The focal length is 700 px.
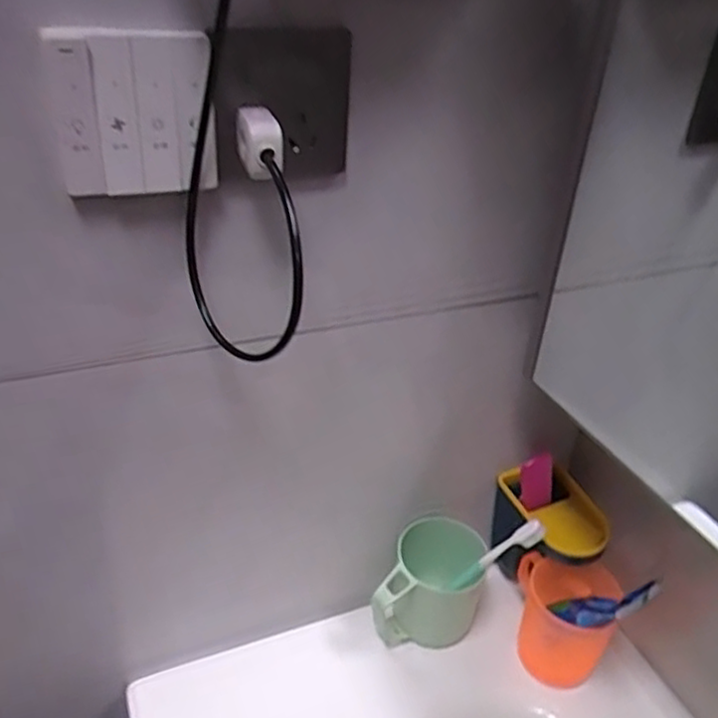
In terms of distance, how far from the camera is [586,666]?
65.8 cm

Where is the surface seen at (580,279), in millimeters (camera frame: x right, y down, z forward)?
(187, -67, 591)

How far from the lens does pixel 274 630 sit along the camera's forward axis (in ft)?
2.23

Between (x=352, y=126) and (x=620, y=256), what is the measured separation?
0.29m

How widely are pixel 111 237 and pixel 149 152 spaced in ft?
0.24

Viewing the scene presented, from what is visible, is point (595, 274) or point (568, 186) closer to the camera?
point (568, 186)

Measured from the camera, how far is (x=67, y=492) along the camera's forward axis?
52.0 centimetres

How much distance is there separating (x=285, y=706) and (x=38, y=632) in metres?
0.23

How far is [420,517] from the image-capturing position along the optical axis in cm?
70.0

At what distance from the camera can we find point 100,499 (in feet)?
1.77

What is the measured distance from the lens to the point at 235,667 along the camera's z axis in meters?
0.65

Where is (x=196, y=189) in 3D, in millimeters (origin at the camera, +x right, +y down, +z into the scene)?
(-97, -101, 417)

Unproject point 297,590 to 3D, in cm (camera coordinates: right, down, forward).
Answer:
(-6.0, 22.6, 68.1)

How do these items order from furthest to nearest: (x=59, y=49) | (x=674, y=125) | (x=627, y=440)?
(x=627, y=440), (x=674, y=125), (x=59, y=49)

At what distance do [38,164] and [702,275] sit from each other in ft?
1.97

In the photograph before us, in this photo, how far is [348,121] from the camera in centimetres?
47.0

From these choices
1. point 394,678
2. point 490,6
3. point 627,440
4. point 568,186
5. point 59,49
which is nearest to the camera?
point 59,49

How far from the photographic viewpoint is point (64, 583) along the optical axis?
564 mm

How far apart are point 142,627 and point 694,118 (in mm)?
645

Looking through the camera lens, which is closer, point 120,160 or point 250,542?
point 120,160

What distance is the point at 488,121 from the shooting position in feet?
1.66

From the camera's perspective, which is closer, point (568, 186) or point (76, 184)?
point (76, 184)

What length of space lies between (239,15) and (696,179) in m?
0.43
